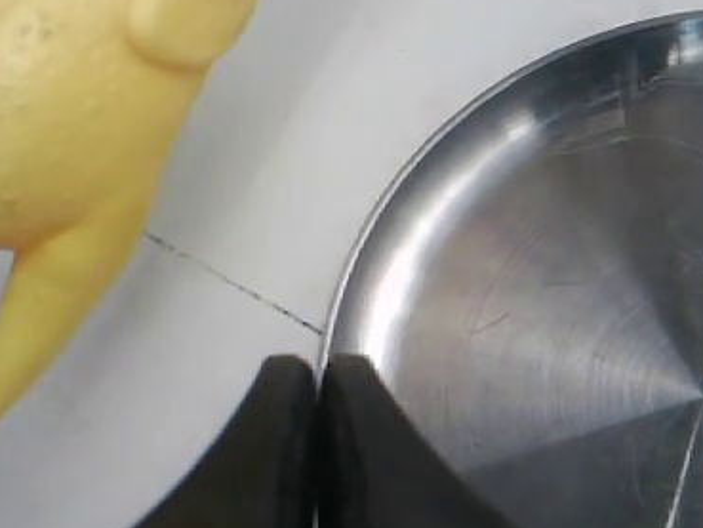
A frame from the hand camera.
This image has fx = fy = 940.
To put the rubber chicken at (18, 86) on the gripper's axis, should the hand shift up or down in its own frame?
Up.
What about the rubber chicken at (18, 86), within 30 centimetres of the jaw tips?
Yes.
